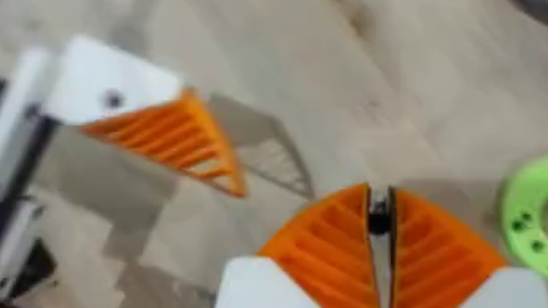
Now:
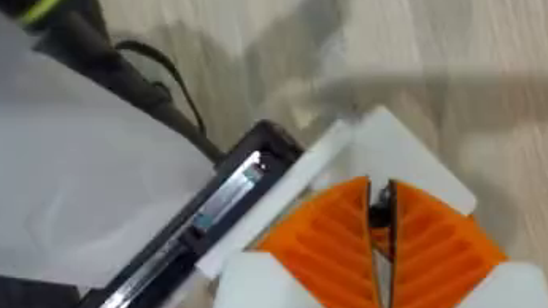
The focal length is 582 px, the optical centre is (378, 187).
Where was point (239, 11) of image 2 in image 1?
hidden
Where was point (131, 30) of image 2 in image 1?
out of view
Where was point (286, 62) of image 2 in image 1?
hidden
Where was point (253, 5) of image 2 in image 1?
hidden
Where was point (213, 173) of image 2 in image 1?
out of view
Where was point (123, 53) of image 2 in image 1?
out of view
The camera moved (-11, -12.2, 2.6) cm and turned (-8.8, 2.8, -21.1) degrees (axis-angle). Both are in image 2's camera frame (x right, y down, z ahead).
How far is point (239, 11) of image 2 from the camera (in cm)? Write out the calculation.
In image 1: hidden, so can't triangulate
Estimated depth ≈ 37.6 cm
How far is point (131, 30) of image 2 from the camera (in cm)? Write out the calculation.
In image 1: out of view, so can't triangulate
Estimated depth ≈ 38.0 cm
